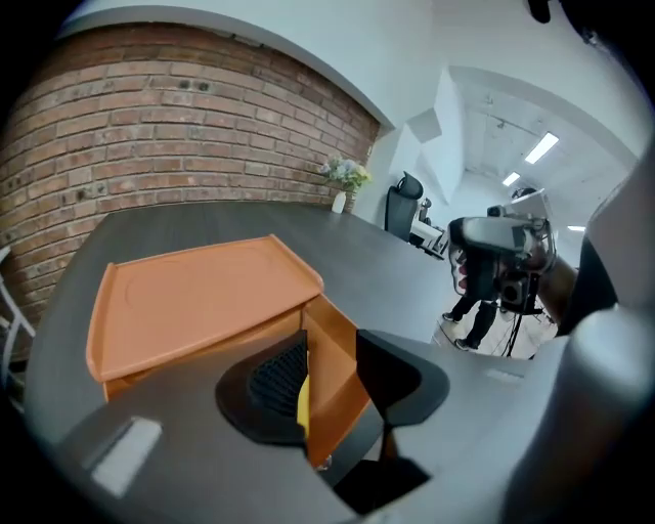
Operator: Which is farther from the spot the photo was taken from, the surface at column 419, row 329 or the surface at column 209, row 290?
1) the surface at column 419, row 329 2) the surface at column 209, row 290
Robot: 1)
Operator: Along the viewing direction, how far away is the surface at column 431, row 162?
1) 157.6 centimeters 2) 15.1 centimeters 3) 72.1 centimeters 4) 33.0 centimeters
Robot: 1)
Operator: What distance is there between the surface at column 209, row 290 and the surface at column 419, row 329?
1) 123.3 centimeters 2) 65.3 centimeters 3) 232.7 centimeters 4) 34.6 centimeters
Robot: 4)
